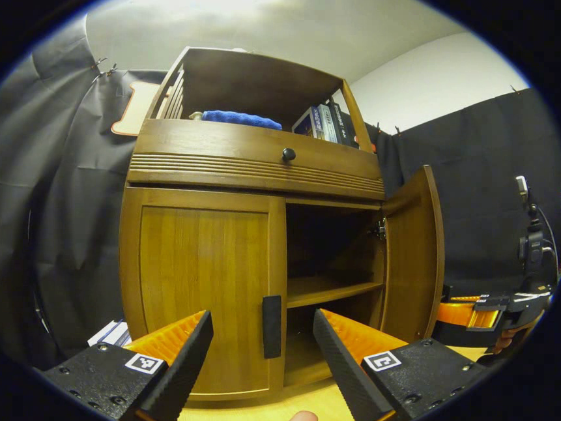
The distance between the lens and the wooden shoe cabinet at (256, 167) is 34.3cm.
Weighing point (138, 97) against the inner shelf at (331, 290) for camera distance, the nearer is the inner shelf at (331, 290).
Comparing the drawer knob at (288, 154) with point (351, 191), the nearer to the camera is the drawer knob at (288, 154).
Of point (139, 314) and the blue cloth at (240, 117), the more remote from the camera is the blue cloth at (240, 117).
